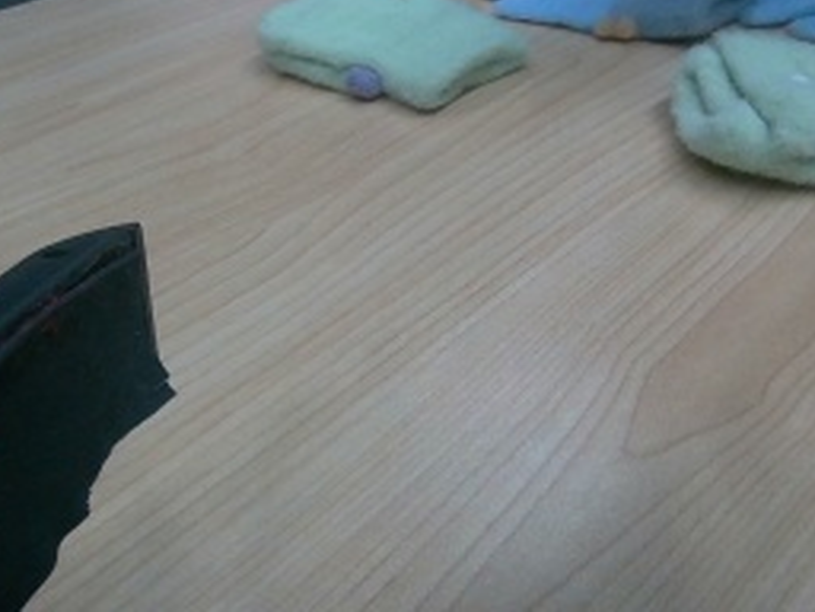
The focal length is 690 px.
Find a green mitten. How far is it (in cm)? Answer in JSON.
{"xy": [367, 39], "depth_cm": 29.0}
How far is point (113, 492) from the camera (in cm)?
14.9
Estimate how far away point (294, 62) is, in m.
0.302
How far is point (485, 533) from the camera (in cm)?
13.4
